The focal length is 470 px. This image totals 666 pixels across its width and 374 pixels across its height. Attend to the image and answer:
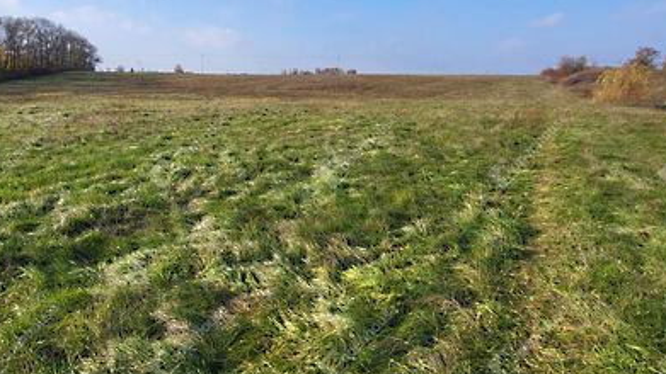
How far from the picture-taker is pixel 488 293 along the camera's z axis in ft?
15.3

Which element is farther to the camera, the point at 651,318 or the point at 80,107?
the point at 80,107

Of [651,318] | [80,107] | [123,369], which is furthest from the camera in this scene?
[80,107]

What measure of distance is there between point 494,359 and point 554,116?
1867cm

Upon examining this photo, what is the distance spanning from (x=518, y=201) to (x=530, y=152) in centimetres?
452

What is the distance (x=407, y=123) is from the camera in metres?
17.2

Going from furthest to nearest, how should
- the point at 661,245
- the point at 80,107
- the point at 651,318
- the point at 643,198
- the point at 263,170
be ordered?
1. the point at 80,107
2. the point at 263,170
3. the point at 643,198
4. the point at 661,245
5. the point at 651,318

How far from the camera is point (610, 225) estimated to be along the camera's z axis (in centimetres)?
646

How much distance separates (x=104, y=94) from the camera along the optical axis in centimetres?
4573

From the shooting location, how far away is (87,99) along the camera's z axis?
34.3 metres

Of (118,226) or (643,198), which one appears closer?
(118,226)

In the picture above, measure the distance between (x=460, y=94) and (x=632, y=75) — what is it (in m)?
22.9

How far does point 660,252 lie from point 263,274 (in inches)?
167

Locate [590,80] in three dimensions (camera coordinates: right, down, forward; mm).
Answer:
(32805, -13999, 64098)

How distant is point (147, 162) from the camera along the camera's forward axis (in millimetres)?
10067

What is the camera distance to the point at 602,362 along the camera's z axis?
3780 millimetres

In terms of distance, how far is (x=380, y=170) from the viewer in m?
9.31

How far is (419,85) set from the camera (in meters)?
70.6

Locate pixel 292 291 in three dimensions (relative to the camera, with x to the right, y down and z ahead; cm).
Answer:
(-42, 101, 462)

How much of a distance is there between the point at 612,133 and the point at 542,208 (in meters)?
10.0

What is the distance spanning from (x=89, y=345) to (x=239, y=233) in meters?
2.47

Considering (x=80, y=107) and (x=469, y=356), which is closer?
(x=469, y=356)

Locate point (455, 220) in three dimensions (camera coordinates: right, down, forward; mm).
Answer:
(1611, 428, 6594)
